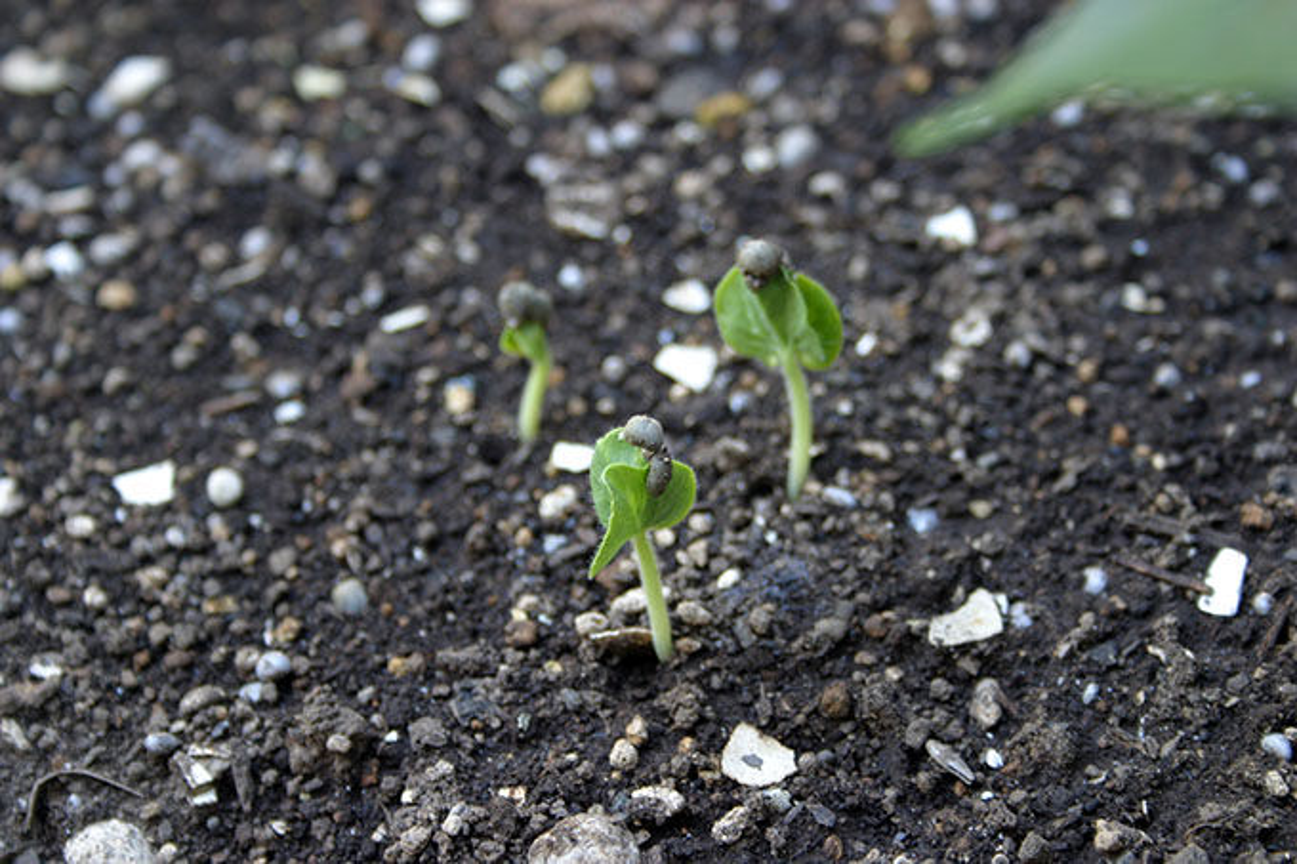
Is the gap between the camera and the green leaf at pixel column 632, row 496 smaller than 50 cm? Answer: Yes
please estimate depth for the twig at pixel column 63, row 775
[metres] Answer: 0.239 m
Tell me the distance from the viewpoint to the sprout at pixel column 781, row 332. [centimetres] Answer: 24.5 cm
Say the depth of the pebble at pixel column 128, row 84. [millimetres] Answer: 342 mm
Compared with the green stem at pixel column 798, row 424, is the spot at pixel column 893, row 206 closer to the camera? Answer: No
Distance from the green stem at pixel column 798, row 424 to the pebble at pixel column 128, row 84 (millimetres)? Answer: 152 mm
